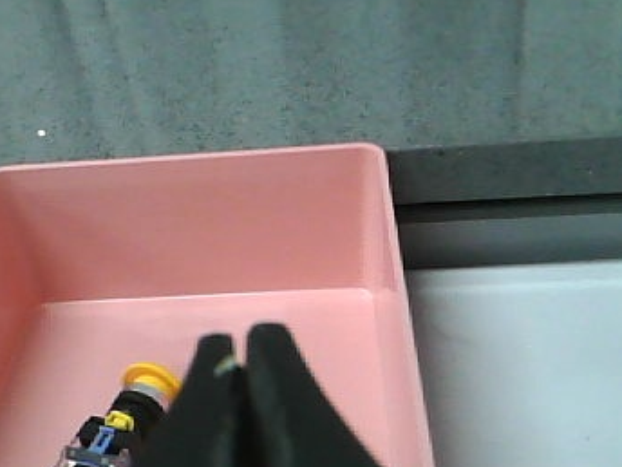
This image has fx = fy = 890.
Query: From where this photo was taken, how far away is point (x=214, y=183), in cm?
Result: 52.0
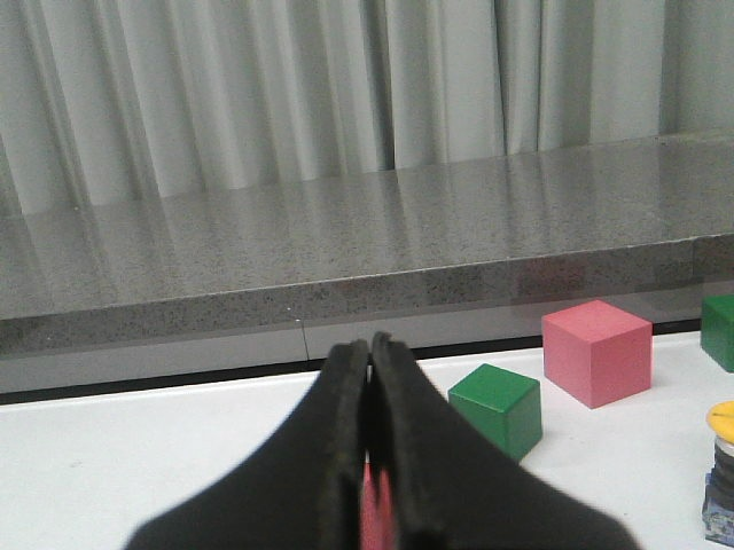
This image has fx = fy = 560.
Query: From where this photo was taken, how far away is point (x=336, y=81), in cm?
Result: 113.7
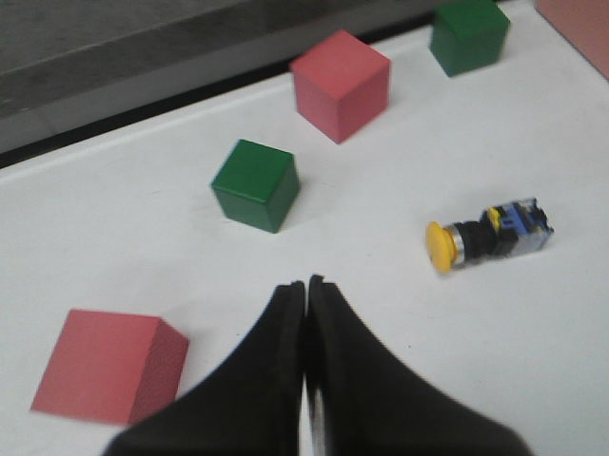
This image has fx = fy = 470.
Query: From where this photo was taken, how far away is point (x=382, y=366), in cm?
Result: 7.8
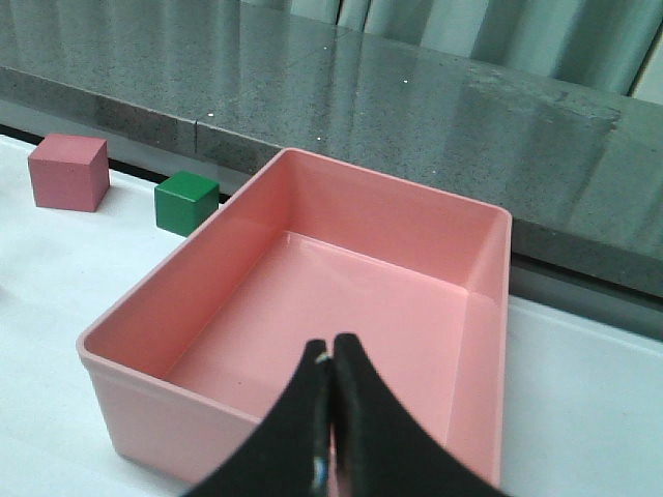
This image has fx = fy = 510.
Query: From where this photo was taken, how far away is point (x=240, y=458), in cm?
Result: 7.0
